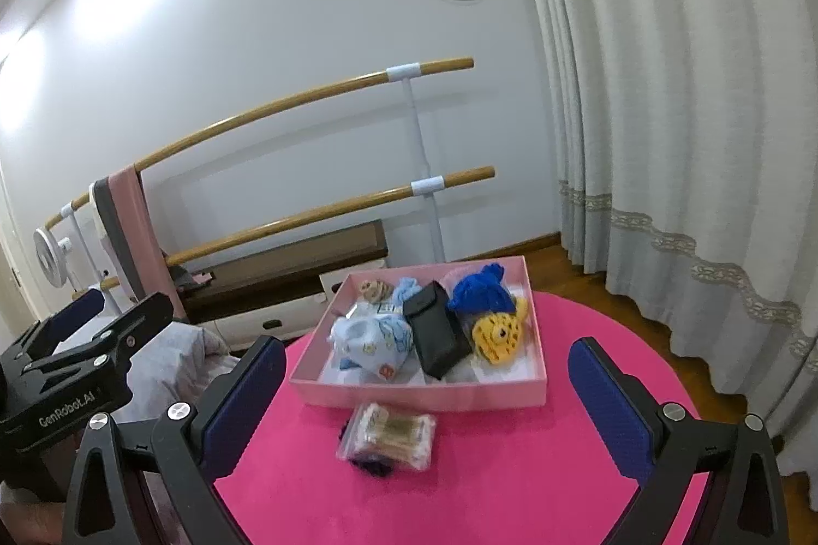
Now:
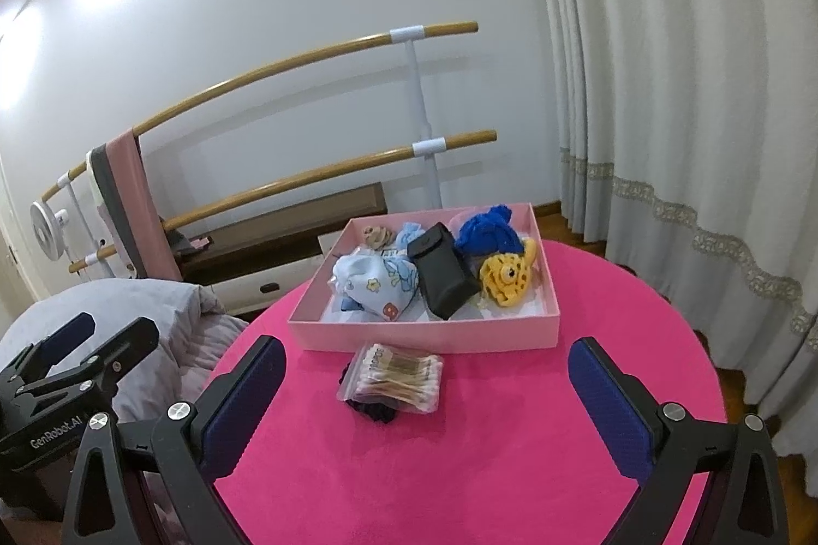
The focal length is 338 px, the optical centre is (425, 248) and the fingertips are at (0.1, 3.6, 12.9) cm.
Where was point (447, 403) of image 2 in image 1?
[439, 460]
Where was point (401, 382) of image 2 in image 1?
[396, 442]
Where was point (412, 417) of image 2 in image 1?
[407, 474]
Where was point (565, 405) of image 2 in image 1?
[552, 461]
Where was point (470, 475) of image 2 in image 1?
[463, 525]
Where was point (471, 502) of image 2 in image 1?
out of view
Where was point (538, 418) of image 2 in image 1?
[526, 474]
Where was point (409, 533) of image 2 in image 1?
out of view
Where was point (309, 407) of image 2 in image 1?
[311, 462]
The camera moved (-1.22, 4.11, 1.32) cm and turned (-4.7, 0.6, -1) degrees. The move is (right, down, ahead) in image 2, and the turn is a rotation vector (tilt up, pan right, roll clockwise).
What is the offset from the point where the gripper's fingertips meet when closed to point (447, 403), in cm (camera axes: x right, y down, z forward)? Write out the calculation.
Match in image 1: (439, 460)
Lens distortion: too large to triangulate
Depth ≈ 28.9 cm
Right of the camera ≈ 2.0 cm
Down from the camera ≈ 14.4 cm
Offset = (right, down, depth) - fingertips = (2.0, 14.4, 28.9) - (0.1, 3.6, 12.9) = (1.9, 10.8, 16.0) cm
Between the fingers? no
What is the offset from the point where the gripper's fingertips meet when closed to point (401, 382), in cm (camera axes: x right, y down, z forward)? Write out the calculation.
Match in image 1: (396, 442)
Lens distortion: too large to triangulate
Depth ≈ 27.5 cm
Right of the camera ≈ -2.1 cm
Down from the camera ≈ 11.6 cm
Offset = (right, down, depth) - fingertips = (-2.1, 11.6, 27.5) - (0.1, 3.6, 12.9) = (-2.2, 8.0, 14.6) cm
Between the fingers? no
